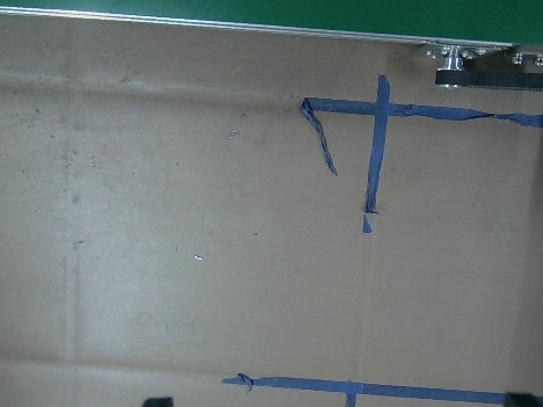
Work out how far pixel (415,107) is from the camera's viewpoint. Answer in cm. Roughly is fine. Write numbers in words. forty-three centimetres
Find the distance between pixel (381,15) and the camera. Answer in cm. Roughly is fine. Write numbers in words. thirty-six centimetres
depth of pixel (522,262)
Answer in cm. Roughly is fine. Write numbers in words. forty-four centimetres
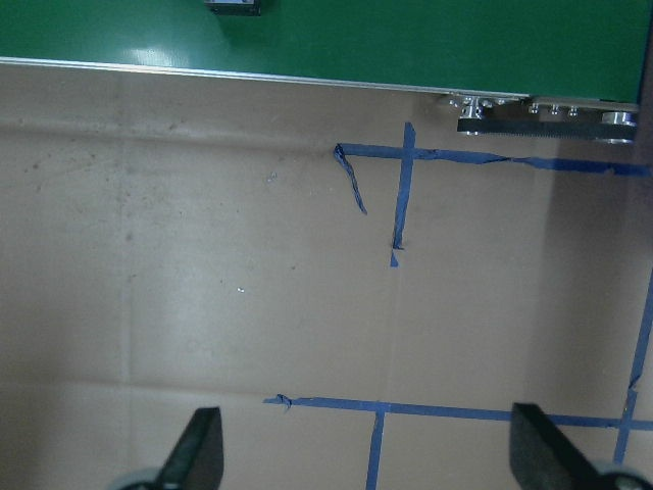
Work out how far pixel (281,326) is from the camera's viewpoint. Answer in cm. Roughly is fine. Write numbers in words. forty-five centimetres
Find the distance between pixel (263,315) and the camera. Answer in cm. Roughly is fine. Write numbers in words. forty-five centimetres
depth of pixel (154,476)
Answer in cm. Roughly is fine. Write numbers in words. forty-eight centimetres
